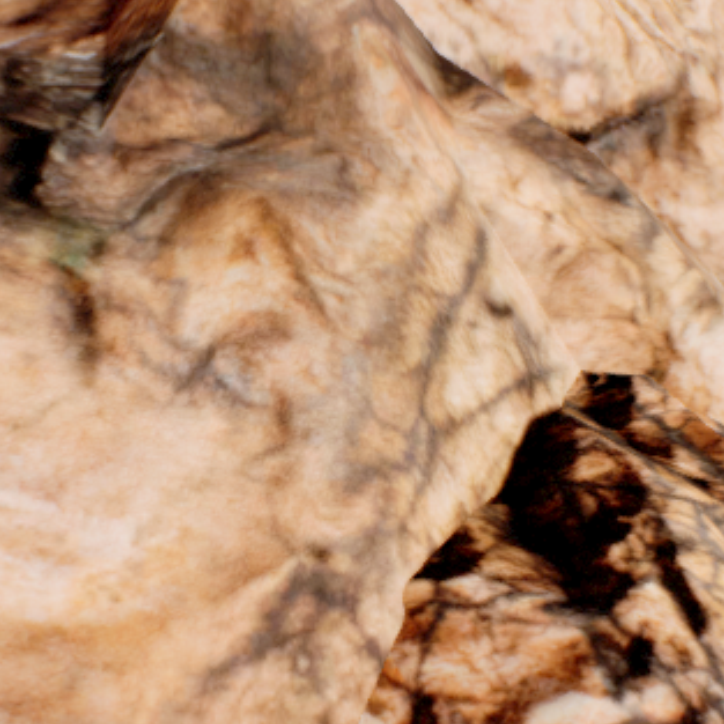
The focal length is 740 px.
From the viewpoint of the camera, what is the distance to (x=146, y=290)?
5141 mm

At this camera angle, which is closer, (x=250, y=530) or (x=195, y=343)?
(x=250, y=530)

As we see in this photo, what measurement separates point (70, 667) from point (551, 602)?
2.66 m

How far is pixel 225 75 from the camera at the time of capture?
20.6ft

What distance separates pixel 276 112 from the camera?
6390 millimetres

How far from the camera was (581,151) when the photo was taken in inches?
309

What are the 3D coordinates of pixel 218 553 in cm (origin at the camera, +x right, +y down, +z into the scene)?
(-82, 110, 409)

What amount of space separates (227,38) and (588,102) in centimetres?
503

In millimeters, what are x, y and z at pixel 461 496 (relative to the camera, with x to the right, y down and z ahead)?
(700, 975, 5270)

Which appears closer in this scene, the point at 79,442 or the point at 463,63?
the point at 79,442

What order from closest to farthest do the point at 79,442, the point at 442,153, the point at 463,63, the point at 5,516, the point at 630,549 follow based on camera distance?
the point at 5,516, the point at 79,442, the point at 630,549, the point at 442,153, the point at 463,63

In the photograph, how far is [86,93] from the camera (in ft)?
20.7

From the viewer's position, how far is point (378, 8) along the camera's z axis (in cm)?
726

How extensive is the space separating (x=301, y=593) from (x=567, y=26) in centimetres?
767

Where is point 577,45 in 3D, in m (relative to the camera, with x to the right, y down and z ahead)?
(2.52, -3.71, 9.16)

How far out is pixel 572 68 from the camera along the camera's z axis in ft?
30.3

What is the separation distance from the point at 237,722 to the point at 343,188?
389cm

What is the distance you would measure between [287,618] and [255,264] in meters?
2.37

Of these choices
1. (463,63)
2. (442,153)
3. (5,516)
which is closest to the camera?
(5,516)

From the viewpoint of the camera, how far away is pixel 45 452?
162 inches

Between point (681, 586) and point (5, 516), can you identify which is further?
point (681, 586)

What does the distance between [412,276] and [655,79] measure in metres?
5.76

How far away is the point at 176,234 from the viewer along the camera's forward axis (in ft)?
17.5
